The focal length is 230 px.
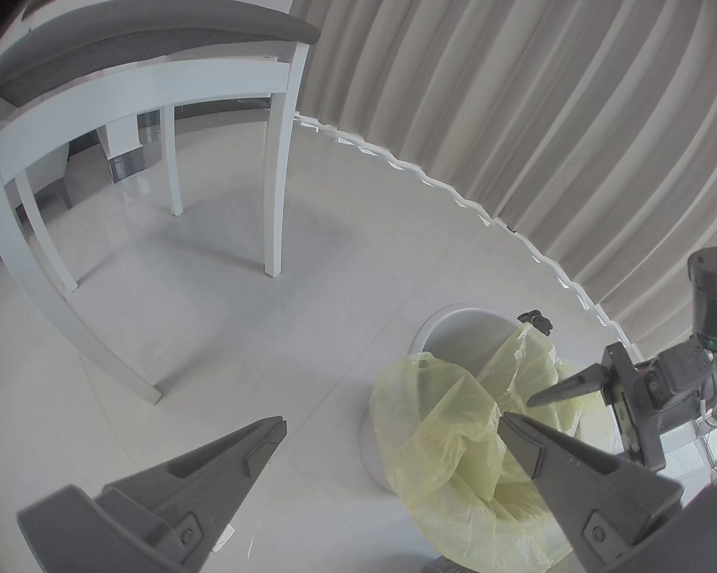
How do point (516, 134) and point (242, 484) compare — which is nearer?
point (242, 484)

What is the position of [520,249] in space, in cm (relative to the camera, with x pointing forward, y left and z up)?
(103.7, -83.4, 20.8)

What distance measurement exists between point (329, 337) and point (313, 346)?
0.124ft

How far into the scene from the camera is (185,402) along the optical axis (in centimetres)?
29.5

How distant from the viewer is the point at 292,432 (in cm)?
31.4

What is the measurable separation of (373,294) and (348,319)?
0.10 m

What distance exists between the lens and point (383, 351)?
451mm

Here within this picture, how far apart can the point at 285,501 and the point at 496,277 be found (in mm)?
880

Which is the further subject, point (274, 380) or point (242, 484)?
point (274, 380)

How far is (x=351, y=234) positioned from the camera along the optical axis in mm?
685

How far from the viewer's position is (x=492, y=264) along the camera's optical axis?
2.710ft

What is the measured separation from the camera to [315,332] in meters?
0.44

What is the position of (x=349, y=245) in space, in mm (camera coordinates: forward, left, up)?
(646, 25, 113)

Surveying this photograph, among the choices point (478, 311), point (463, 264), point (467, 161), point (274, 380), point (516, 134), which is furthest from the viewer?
point (467, 161)

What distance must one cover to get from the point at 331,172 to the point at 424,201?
0.43 meters

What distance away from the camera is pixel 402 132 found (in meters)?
1.19

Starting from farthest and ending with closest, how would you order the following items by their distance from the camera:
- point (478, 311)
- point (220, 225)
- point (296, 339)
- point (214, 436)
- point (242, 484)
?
1. point (220, 225)
2. point (296, 339)
3. point (214, 436)
4. point (478, 311)
5. point (242, 484)

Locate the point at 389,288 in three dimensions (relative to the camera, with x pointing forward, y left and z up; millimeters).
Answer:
(577, -78, -4)

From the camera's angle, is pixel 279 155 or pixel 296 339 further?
pixel 296 339

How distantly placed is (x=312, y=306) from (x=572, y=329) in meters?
1.02

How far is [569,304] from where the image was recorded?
33.37 inches

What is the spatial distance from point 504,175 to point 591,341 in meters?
0.92

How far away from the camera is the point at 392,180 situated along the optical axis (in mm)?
1085
